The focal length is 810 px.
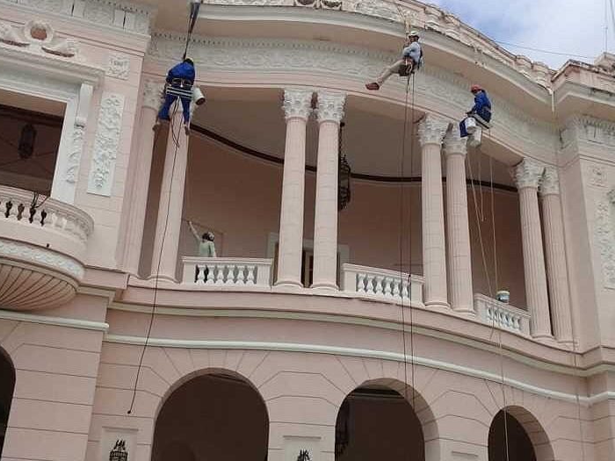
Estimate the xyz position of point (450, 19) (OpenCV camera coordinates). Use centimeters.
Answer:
(319, -471, 1809)

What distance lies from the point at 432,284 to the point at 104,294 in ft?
19.6

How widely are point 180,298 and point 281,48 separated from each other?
5.57m

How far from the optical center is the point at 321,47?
1619 centimetres

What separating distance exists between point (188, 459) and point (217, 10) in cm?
961

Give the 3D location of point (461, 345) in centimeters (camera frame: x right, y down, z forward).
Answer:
(281, 210, 1476)

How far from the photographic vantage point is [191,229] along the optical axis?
53.2 ft

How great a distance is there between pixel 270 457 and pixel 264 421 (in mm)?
5475

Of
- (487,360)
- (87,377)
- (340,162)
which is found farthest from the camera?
(340,162)

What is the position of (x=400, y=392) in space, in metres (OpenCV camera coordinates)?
(1.62, 2.83, 14.18)

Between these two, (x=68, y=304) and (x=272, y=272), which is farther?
(x=272, y=272)

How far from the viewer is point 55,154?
684 inches

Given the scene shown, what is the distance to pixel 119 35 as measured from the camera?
14.9m

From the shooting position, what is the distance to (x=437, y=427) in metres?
13.8

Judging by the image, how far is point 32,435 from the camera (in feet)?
39.0

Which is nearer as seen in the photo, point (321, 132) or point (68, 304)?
point (68, 304)

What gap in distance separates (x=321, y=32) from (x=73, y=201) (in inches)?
236

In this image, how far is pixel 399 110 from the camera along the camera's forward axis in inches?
647

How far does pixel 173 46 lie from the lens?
1609 cm

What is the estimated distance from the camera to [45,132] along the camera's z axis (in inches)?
685

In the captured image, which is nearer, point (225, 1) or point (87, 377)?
point (87, 377)

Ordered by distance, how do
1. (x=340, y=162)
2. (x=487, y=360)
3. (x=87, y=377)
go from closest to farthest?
1. (x=87, y=377)
2. (x=487, y=360)
3. (x=340, y=162)

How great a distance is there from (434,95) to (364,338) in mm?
5641
